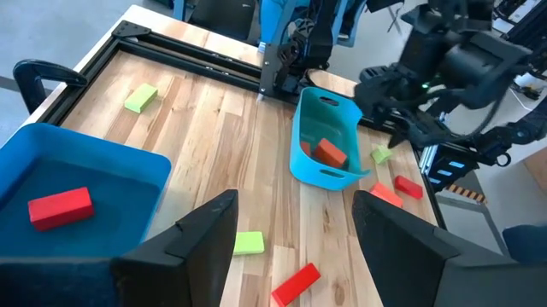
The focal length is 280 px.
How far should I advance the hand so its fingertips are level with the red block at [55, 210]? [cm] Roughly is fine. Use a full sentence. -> Along the gripper's pointing direction, the red block at [55, 210] lies ahead of the fingertips by 19 centimetres.
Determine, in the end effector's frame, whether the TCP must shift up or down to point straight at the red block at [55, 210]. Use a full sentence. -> To aim directly at the red block at [55, 210], the end effector must shift, in its own frame, down.
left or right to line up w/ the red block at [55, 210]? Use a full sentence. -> The red block at [55, 210] lies to the gripper's left.
